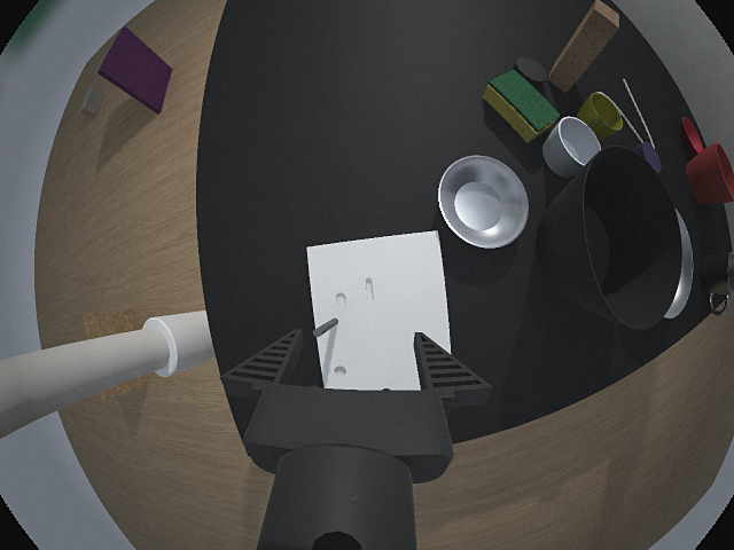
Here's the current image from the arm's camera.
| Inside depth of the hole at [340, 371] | 5 mm |
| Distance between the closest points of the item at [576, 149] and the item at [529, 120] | 7 mm |
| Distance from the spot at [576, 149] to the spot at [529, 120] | 93 mm |
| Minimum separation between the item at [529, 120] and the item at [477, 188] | 69 mm |
